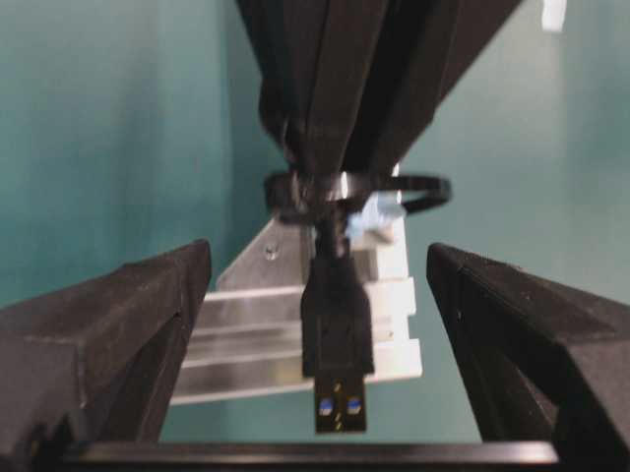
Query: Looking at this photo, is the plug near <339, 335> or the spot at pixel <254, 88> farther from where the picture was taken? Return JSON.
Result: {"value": "spot at pixel <254, 88>"}
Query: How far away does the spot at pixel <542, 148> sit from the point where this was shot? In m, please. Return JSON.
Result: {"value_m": 0.240}
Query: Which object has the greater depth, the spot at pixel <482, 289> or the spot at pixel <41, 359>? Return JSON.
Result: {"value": "spot at pixel <482, 289>"}
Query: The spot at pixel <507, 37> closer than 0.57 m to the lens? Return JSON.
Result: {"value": true}
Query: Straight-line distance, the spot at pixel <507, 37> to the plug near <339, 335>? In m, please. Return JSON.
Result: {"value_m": 0.159}
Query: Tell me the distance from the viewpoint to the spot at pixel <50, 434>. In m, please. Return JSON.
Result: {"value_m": 0.086}
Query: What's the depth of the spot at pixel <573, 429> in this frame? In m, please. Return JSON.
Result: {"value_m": 0.094}
